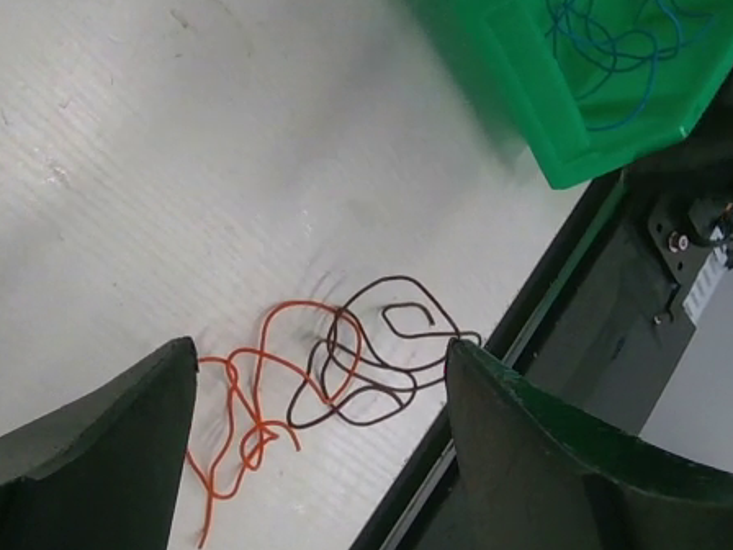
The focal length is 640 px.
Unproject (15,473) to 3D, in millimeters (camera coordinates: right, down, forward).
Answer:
(-40, 23, 71)

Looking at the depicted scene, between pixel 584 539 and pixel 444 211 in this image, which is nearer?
pixel 584 539

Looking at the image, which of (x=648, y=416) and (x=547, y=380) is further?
(x=648, y=416)

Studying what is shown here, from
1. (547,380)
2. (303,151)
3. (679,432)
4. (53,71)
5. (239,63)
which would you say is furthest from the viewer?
(679,432)

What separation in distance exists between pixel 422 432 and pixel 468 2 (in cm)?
21.7

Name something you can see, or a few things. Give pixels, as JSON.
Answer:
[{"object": "black wire", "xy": [408, 370]}, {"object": "blue wire", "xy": [602, 33]}, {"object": "red wire", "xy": [246, 393]}]

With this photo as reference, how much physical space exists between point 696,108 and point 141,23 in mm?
266

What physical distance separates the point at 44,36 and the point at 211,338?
0.133 m

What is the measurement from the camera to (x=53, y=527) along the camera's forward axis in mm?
72

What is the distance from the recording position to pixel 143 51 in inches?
9.57

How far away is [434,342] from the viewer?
1.145 ft

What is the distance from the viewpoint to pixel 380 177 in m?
0.316

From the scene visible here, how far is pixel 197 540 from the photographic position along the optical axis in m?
0.279

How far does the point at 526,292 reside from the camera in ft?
1.280

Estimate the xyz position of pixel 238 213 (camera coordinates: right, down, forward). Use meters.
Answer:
(-0.055, -0.026, 0.274)

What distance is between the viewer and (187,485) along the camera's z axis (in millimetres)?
273

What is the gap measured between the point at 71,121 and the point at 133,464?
0.171m

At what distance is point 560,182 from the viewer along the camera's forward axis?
0.348 meters
